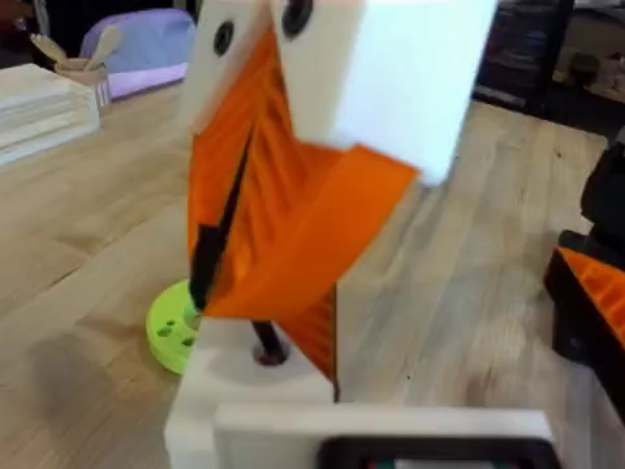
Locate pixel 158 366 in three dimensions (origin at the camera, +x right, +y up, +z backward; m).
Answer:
(-0.107, -0.092, -0.333)

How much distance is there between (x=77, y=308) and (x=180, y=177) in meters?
0.209

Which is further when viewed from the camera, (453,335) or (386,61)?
(453,335)

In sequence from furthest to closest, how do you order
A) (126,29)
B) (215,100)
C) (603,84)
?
(603,84) > (126,29) > (215,100)

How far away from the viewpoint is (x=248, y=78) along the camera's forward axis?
157mm

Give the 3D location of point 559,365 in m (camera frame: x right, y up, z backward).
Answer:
(0.202, -0.107, -0.379)

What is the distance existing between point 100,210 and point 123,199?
0.085ft

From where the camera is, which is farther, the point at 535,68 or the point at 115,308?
the point at 535,68

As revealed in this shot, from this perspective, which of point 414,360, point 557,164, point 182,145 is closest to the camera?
point 414,360

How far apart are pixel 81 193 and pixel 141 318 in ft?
0.624

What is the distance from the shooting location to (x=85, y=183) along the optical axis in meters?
0.503

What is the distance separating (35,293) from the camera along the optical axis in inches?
14.68

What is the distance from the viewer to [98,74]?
608mm

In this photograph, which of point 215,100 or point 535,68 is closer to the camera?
point 215,100

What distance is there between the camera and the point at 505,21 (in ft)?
5.275

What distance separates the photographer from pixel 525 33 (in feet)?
5.213

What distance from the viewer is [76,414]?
0.977 ft

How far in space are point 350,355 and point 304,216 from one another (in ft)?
0.884

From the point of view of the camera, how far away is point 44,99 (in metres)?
0.551

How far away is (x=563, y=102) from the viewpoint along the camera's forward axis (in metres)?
1.740

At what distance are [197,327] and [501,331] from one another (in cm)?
25.3

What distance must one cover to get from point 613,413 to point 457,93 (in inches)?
13.63

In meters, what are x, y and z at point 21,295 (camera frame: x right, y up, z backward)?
(-0.222, -0.046, -0.370)
